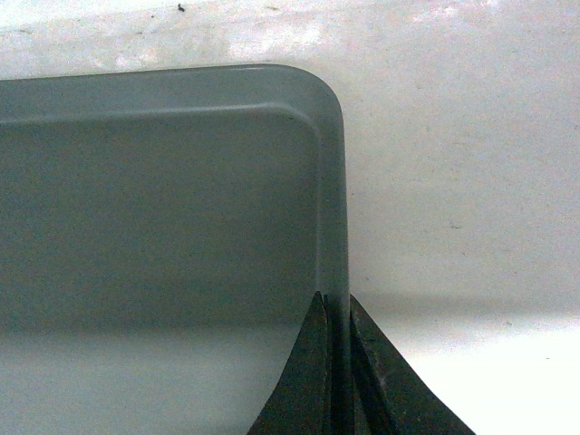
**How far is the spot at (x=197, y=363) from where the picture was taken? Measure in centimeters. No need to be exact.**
Around 10 centimeters.

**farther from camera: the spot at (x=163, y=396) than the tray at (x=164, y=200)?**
No.

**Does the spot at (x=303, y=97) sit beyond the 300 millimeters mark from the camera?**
No.

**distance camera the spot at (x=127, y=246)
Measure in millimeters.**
Around 130 millimeters.

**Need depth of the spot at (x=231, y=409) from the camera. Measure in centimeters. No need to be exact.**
Around 9 centimeters.

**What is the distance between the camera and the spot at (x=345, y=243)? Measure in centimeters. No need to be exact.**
Around 11 centimeters.

